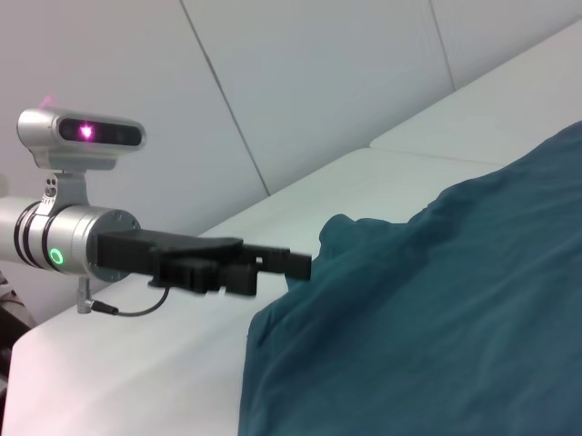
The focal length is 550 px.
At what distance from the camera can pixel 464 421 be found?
1.074ft

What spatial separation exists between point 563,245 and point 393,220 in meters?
0.202

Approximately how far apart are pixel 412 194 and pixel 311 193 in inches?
7.46

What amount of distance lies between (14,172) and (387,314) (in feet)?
1.962

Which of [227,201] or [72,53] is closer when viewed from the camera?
[72,53]

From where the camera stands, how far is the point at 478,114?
2.633ft

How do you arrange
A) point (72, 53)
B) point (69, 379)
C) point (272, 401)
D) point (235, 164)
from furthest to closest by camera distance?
point (235, 164), point (72, 53), point (69, 379), point (272, 401)

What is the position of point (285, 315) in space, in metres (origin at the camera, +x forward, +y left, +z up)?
(0.486, 0.010, -0.084)

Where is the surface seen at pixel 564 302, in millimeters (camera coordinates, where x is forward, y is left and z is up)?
(383, -184, -56)

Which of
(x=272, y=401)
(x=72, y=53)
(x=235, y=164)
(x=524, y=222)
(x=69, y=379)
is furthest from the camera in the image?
(x=235, y=164)

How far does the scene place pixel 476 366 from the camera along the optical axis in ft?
1.185

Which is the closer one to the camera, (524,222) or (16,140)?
(524,222)

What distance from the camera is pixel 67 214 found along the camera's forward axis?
0.436 meters

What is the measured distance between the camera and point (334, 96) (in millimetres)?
915

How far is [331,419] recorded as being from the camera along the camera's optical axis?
371 millimetres

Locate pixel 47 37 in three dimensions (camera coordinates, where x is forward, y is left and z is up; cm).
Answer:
(75.4, 33.6, 24.7)

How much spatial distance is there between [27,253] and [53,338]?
324 mm

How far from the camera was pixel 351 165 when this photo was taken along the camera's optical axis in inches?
33.00

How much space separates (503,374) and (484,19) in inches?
31.17

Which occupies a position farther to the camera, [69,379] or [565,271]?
[69,379]

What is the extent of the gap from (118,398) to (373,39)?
674 mm

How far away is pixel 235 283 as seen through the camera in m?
0.391

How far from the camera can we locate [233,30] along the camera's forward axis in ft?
2.736
